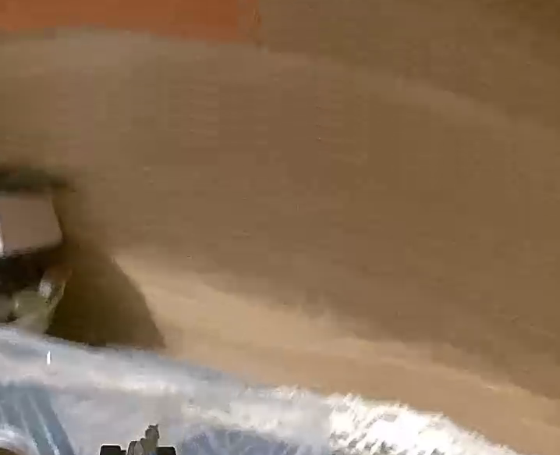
less depth (pixel column 70, row 329 vs pixel column 79, row 167): Pixel column 79, row 167
pixel column 186, row 76/pixel column 109, row 297 farther from lens: Pixel column 109, row 297
pixel column 186, row 76 → pixel column 476, row 300 length: 20.9 cm
